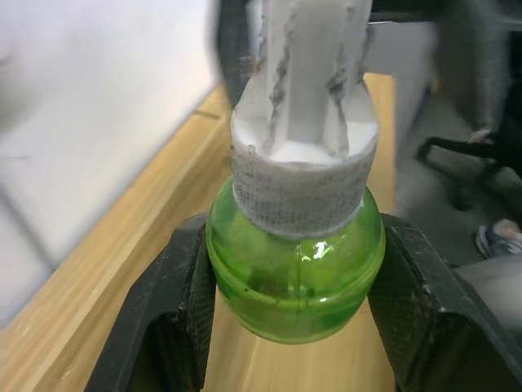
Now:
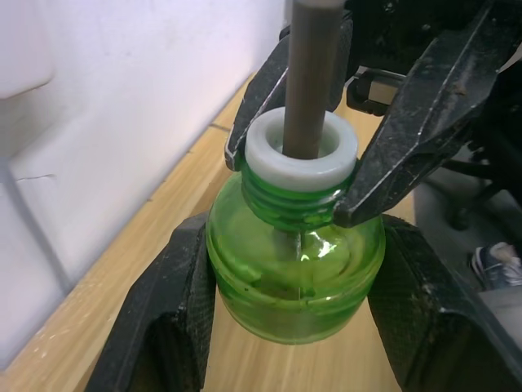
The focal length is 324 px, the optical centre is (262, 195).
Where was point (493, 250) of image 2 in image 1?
[496, 227]
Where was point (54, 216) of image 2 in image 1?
[32, 196]
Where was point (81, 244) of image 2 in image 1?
[64, 226]
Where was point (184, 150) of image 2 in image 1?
[169, 137]
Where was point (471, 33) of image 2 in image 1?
moved
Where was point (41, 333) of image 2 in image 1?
[26, 309]
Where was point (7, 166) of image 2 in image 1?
out of view
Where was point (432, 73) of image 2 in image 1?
moved
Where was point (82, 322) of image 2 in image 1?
[65, 298]
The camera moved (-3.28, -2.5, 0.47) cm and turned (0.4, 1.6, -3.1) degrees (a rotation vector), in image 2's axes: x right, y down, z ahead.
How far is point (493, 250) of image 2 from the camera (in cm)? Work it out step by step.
Same point in image 1: (496, 227)
Lens distortion: small
Corrected for the turn = (496, 227) rotated by (-0.4, -1.6, 3.1) degrees = (481, 241)
Shift in x = 481 − 493 = -12 px
Pixels from centre = 481 − 262 = 219 px
Depth = (focal length × move right − pixels from centre × move ahead) ÷ shift = (324 × (-3.28) − 219 × 0.47) ÷ (-12) = (-1062.72 − 102.93) ÷ (-12) = -1165.65 ÷ (-12) = 97.1 cm
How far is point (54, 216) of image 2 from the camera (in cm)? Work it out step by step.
Same point in image 1: (32, 196)
Lens distortion: small
Corrected for the turn = (32, 196) rotated by (-0.4, -1.6, 3.1) degrees = (18, 185)
Shift in x = 18 − 54 = -36 px
Pixels from centre = 18 − 262 = -244 px
Depth = (focal length × move right − pixels from centre × move ahead) ÷ shift = (324 × (-3.28) − (-244) × 0.47) ÷ (-36) = (-1062.72 − (-114.68)) ÷ (-36) = -948.04 ÷ (-36) = 26.3 cm
